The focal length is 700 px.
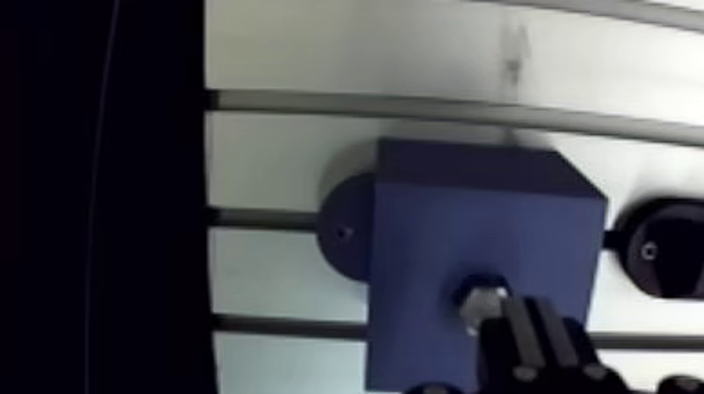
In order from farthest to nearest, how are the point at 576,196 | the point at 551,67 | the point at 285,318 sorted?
the point at 285,318 → the point at 551,67 → the point at 576,196

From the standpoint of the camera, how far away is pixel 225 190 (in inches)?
11.37

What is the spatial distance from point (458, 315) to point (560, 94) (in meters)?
0.106

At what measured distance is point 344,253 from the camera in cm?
28.3

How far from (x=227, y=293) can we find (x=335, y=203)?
0.066 m

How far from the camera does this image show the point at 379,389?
0.761 ft

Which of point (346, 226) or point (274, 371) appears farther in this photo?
point (274, 371)

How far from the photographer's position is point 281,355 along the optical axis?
310mm

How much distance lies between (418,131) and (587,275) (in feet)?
0.310

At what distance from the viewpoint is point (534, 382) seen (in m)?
0.128

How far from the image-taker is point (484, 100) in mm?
273

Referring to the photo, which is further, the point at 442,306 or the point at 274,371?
the point at 274,371

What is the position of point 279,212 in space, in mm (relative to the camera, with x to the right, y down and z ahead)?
(-31, 6, 297)

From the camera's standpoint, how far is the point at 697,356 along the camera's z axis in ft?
0.986

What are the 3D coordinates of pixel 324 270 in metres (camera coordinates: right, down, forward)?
(-0.012, 0.031, 0.298)

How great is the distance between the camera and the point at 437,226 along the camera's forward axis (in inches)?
8.46

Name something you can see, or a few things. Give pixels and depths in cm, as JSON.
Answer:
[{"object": "blue block", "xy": [420, 266], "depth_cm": 21.9}, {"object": "bolt", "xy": [475, 297], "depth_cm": 21.6}]

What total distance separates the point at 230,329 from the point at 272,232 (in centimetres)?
5.2
